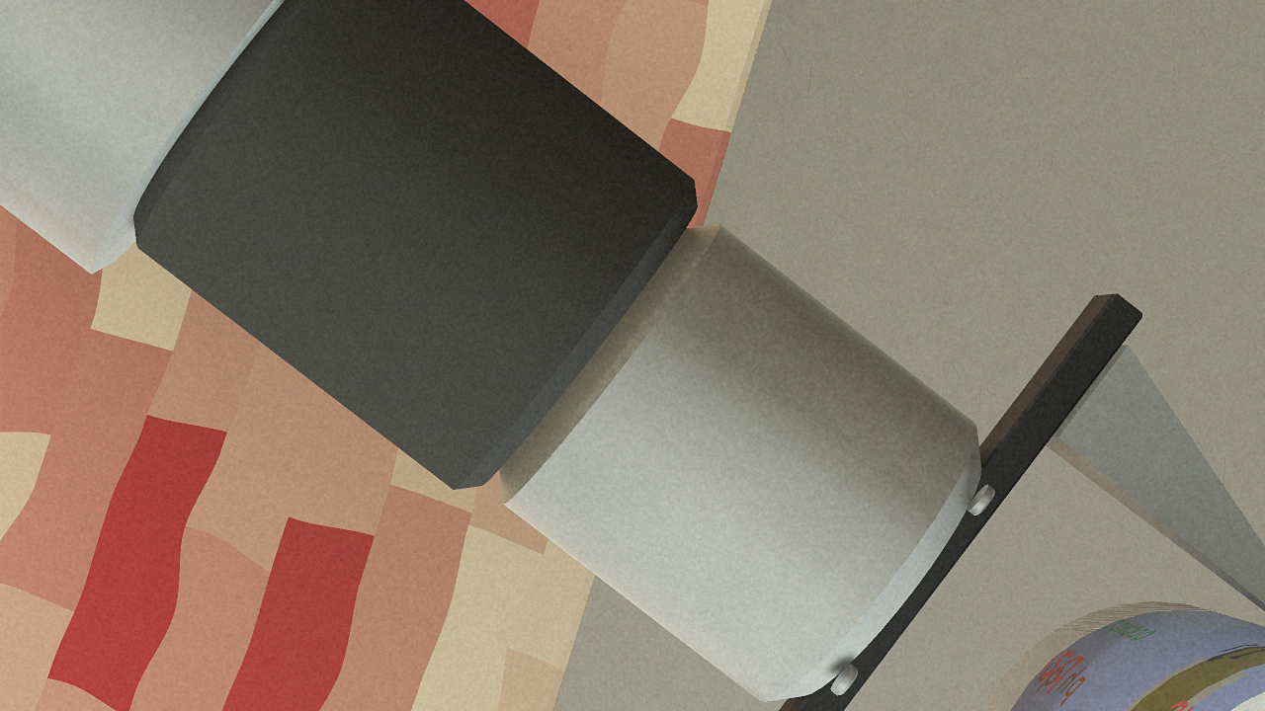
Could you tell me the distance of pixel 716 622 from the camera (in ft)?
1.412

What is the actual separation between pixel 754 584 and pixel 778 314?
0.133ft

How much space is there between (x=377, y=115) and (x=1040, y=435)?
0.115 meters

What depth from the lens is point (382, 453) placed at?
2.582ft

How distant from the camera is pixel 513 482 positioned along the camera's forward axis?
17.09 inches

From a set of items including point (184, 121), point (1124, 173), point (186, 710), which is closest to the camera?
point (184, 121)

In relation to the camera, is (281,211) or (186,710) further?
(186,710)

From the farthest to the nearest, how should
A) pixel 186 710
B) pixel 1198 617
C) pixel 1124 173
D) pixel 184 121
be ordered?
pixel 1124 173
pixel 186 710
pixel 1198 617
pixel 184 121

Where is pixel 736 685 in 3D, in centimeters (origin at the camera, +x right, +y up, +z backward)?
(6.2, -19.7, -170.8)

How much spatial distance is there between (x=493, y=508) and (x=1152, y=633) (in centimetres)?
35.9

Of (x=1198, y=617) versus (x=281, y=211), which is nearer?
(x=281, y=211)

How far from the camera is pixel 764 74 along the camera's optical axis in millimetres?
1735

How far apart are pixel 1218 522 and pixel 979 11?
1318 mm

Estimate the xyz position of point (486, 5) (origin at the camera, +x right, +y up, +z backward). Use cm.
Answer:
(-4.1, 9.7, -79.6)

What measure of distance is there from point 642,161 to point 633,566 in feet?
0.200

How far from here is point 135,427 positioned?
30.99 inches

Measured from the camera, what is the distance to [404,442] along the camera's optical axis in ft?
1.426

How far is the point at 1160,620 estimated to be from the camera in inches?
18.04

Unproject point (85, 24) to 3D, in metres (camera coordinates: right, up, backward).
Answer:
(-0.077, 0.047, -0.403)

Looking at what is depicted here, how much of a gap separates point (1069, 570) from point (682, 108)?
97.3 cm

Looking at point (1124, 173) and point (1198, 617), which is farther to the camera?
point (1124, 173)

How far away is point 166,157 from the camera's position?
0.419 m

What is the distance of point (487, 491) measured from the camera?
2.580 feet
